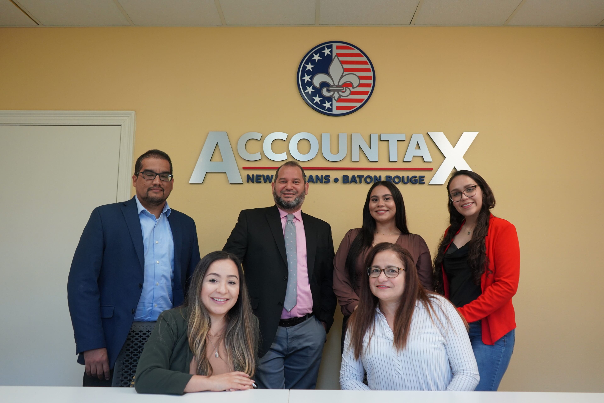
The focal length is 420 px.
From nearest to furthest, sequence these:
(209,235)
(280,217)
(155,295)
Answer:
(155,295) → (280,217) → (209,235)

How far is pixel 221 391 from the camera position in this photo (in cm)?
154

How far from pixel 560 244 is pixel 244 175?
257 centimetres

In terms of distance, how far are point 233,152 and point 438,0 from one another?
1.98 meters

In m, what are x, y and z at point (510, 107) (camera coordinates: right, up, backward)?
(1.73, 0.78, -3.50)

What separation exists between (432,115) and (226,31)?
187 cm

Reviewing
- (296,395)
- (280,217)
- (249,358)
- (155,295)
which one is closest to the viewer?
(296,395)

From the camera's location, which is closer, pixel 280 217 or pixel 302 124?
pixel 280 217

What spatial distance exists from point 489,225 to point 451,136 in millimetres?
1296

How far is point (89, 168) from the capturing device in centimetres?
348

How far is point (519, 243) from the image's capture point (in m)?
3.37

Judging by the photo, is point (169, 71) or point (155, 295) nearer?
point (155, 295)

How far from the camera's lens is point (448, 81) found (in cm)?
354

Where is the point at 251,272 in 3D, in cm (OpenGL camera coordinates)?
(-31, -44, -262)

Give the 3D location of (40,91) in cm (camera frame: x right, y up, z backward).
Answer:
(-220, 92, -356)

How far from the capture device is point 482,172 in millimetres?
3430

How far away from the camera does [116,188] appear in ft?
11.3

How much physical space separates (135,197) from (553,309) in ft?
10.3

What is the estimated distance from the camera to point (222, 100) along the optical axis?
3.51 meters

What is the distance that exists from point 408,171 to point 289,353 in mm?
1715

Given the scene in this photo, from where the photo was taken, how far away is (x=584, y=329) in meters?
3.25

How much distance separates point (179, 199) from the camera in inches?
134

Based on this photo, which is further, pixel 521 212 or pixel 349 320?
pixel 521 212
